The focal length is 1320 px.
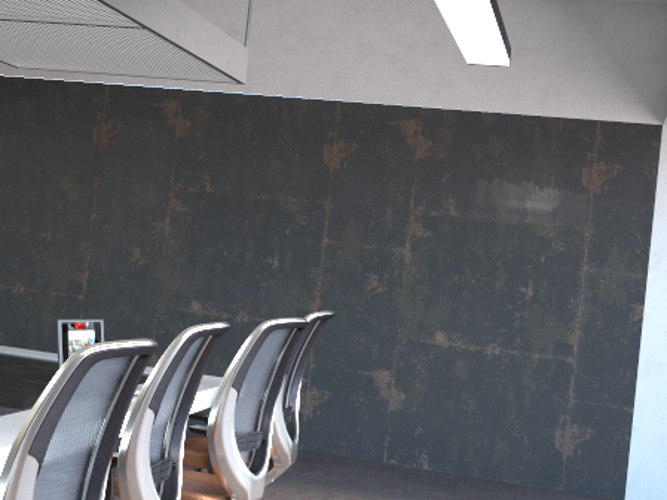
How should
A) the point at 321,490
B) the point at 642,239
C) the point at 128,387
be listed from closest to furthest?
the point at 128,387 < the point at 321,490 < the point at 642,239

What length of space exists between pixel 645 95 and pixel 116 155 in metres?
3.81

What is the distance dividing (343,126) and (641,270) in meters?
2.26

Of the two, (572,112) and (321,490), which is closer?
(321,490)

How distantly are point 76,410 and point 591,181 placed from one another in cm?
659

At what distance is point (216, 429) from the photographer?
492 cm

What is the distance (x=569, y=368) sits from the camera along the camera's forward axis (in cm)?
928

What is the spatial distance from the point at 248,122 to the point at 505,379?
2.59m

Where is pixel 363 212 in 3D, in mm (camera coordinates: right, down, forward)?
(206, -269, 9556)

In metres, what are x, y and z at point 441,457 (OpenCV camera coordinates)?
(0.74, 1.45, 9.42)

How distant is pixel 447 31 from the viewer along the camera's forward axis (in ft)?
31.1

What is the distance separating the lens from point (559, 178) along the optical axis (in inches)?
367

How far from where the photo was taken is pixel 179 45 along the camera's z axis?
19.5 feet

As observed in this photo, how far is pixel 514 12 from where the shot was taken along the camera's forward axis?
9404 millimetres

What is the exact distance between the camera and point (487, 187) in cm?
941

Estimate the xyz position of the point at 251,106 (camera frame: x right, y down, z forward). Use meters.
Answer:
(-0.60, -1.07, 9.72)

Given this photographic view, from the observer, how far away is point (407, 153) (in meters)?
9.51

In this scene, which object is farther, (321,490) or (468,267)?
(468,267)

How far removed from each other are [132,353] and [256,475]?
211 cm

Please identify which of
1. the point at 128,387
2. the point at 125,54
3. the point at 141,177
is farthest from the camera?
the point at 141,177

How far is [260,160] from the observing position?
9697 mm

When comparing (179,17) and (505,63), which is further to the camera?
(505,63)

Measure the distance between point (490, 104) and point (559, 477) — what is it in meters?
2.60
